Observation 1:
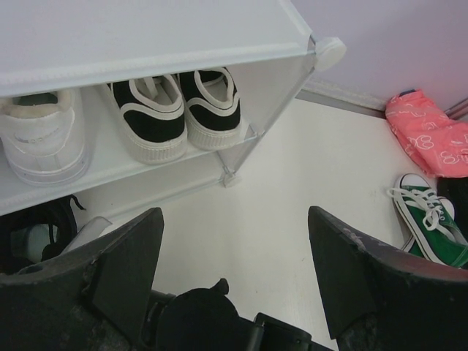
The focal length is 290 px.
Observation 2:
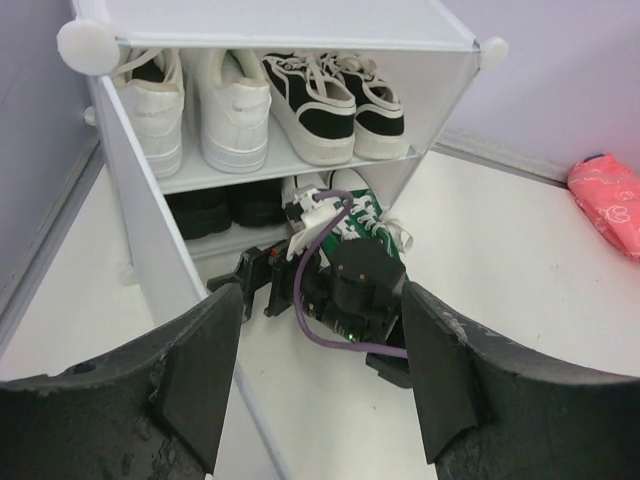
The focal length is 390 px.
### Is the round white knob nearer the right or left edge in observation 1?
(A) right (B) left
A

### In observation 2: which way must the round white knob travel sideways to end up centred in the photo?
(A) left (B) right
B

